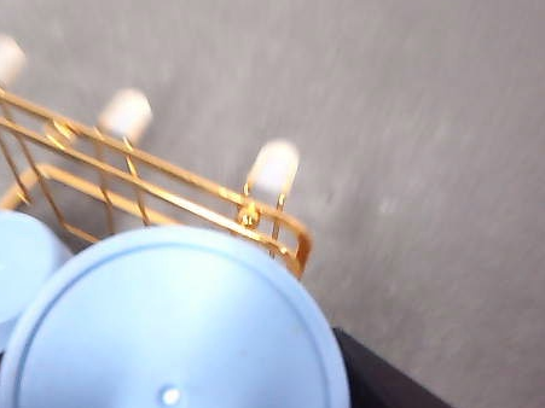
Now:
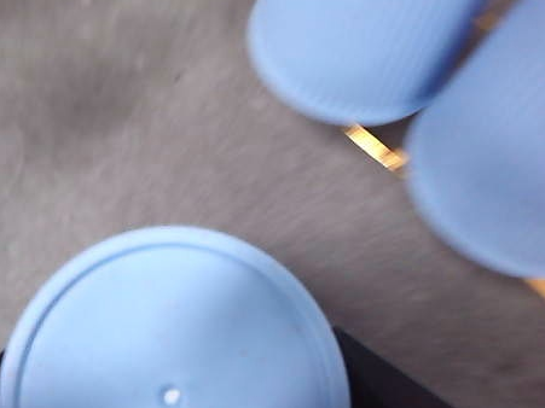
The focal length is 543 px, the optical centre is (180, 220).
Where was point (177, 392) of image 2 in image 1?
moved
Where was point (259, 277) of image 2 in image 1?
moved
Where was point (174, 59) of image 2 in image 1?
out of view
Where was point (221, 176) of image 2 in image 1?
out of view
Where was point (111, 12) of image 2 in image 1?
out of view
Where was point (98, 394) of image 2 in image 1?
moved
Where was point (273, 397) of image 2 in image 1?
moved
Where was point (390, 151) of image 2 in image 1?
hidden
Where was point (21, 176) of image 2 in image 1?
out of view
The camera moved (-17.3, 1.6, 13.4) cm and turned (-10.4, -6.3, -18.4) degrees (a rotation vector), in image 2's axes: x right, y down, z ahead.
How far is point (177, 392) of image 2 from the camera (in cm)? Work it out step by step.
Match in image 1: it moved, so can't triangulate
Depth ≈ 8.8 cm
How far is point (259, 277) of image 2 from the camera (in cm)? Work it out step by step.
Match in image 1: it moved, so can't triangulate
Depth ≈ 9.3 cm
